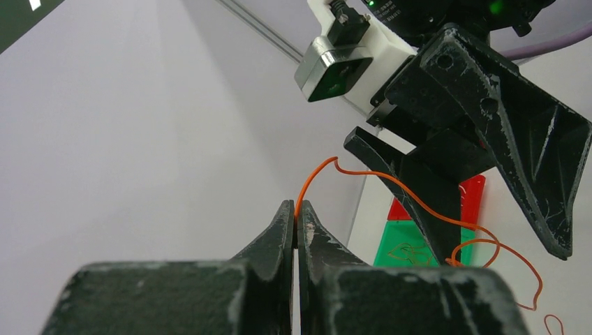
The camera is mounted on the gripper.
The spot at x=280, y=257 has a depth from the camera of 8 centimetres.
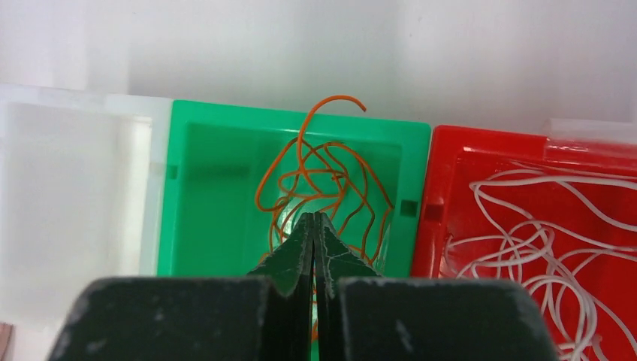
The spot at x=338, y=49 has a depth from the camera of 22 centimetres.
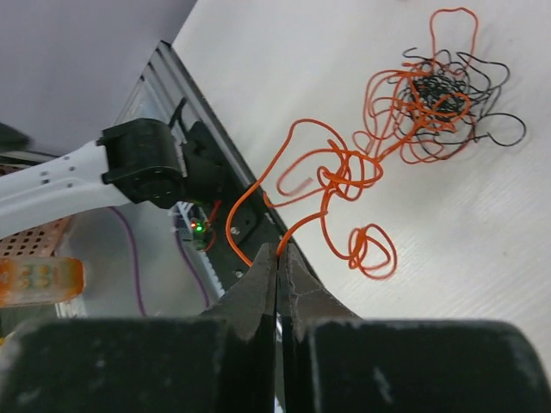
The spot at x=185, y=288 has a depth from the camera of 53 centimetres.
